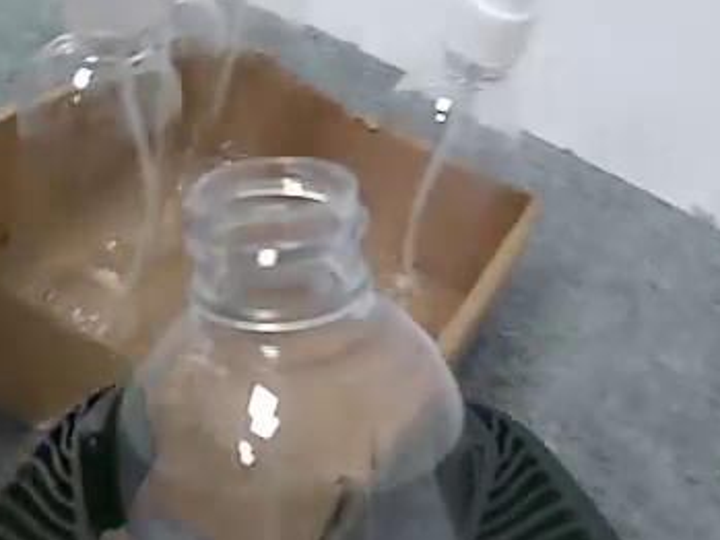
Query: depth from camera for pixel (x=151, y=252)
Result: 32.3 cm
Query: depth from camera for pixel (x=318, y=314)
Result: 11.3 cm
Query: depth from camera for pixel (x=213, y=429)
Result: 10.9 cm
Query: depth from camera for pixel (x=644, y=229)
Result: 42.7 cm
Query: depth from camera for pixel (x=428, y=213)
Result: 33.2 cm
Query: depth from camera for pixel (x=384, y=355)
Result: 11.6 cm
Query: Give me the depth of pixel (x=504, y=339).
Result: 34.5 cm
Query: Distance between pixel (x=318, y=314) and pixel (x=384, y=355) please
Result: 1.0 cm
